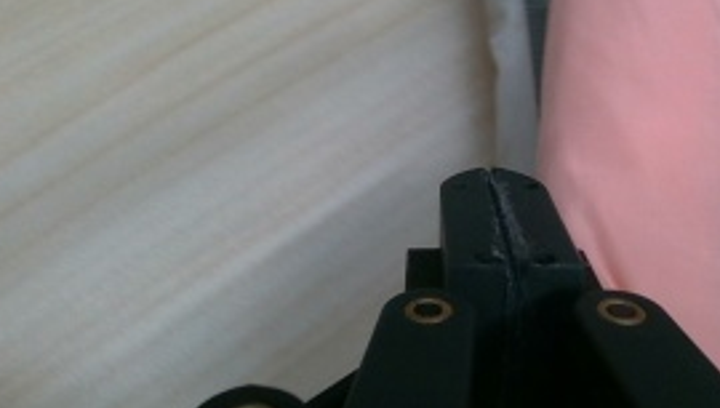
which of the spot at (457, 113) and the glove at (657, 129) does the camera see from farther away spot at (457, 113)
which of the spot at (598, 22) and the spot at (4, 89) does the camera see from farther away spot at (4, 89)
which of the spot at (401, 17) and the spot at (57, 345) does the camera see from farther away spot at (401, 17)
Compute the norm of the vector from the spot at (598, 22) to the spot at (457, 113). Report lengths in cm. 4.1
